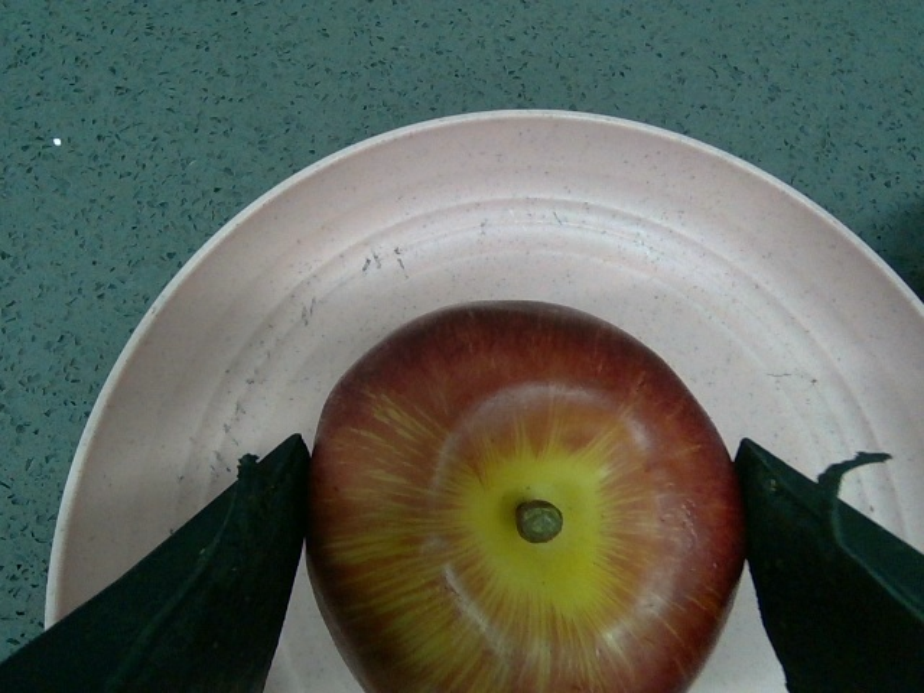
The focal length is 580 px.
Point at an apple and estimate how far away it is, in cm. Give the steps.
Location: (524, 501)
Edges: (309, 497), (739, 497)
Size in the image = 739 − 309 = 430 px
Actual size ≈ 6.7 cm
Depth = focal length × actual size / size in the image = 580 × 6.7 / 430 = 9.0 cm
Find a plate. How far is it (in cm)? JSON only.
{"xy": [627, 223], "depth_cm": 17.1}
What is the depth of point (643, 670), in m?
0.08
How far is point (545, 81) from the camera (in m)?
0.20
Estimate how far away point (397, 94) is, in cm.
19.5
